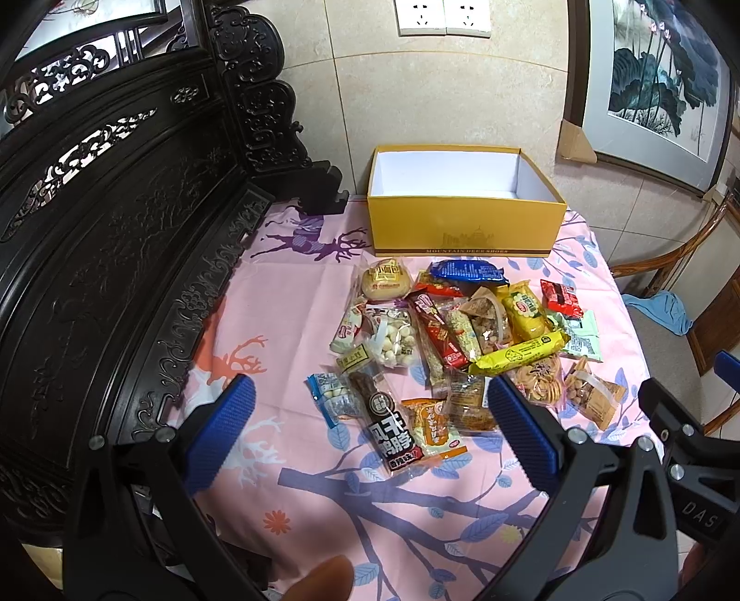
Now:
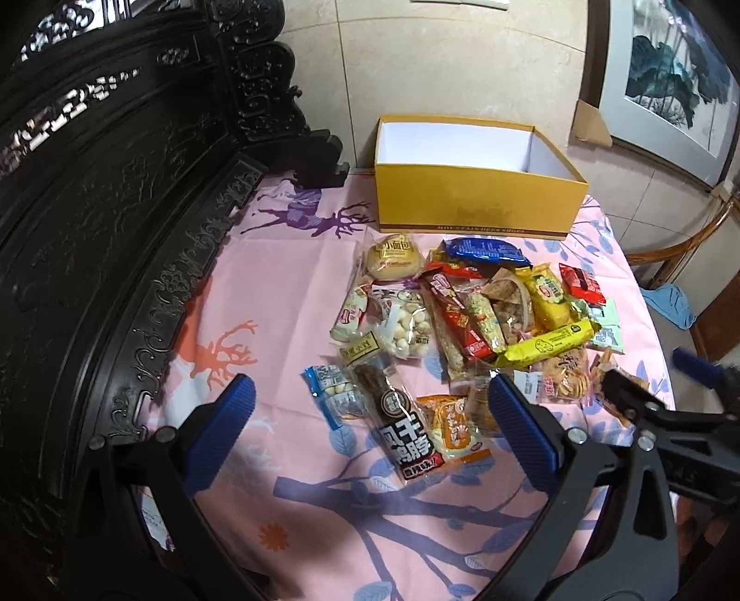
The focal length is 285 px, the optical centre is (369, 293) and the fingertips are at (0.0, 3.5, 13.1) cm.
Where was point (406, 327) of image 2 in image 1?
[393, 340]
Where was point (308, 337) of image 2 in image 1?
[311, 349]
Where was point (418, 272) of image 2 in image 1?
[407, 292]
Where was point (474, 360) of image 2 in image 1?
[450, 369]
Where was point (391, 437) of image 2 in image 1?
[378, 432]
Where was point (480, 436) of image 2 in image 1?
[457, 434]
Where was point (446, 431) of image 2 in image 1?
[426, 429]
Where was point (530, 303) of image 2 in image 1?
[506, 318]
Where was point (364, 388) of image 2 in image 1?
[356, 392]
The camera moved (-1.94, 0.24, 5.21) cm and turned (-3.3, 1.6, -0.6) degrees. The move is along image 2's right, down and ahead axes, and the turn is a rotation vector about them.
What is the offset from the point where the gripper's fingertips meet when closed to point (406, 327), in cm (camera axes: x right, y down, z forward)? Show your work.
Same point in image 1: (393, 340)
Lens distortion: small
Without the rotation = (393, 340) rotated by (3.3, -1.6, 0.6) degrees = (384, 323)
Parallax in x = 384 - 406 = -22 px
Pixels from centre = 384 - 369 = 15 px
Depth = (focal length * move right - pixels from centre * move ahead) / parallax = (285 * (-1.94) - 15 * 5.21) / (-22) = (-552.9 - 78.15) / (-22) = -631.05 / (-22) = 28.7 cm
Right of the camera = (x - centre x) * depth / focal length = (406 - 369) * 28.7 / 285 = 3.7 cm
Down from the camera = (y - centre y) * depth / focal length = (327 - 293) * 28.7 / 285 = 3.4 cm
From the fingertips = (right, down, depth) - fingertips = (3.7, 3.4, 28.7) - (0.0, 3.5, 13.1) = (3.7, -0.1, 15.6) cm
Between the fingers? no
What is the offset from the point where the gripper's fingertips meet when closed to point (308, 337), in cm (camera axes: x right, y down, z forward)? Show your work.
Same point in image 1: (311, 349)
Lens distortion: small
Without the rotation = (311, 349) rotated by (3.3, -1.6, 0.6) degrees = (303, 332)
Parallax in x = 303 - 308 = -5 px, too small to triangulate
Depth: about 33.3 cm
Right of the camera: about -7.3 cm
Down from the camera: about 5.2 cm
From the fingertips = (right, down, depth) - fingertips = (-7.3, 5.2, 33.3) - (0.0, 3.5, 13.1) = (-7.3, 1.7, 20.2) cm
Between the fingers? no
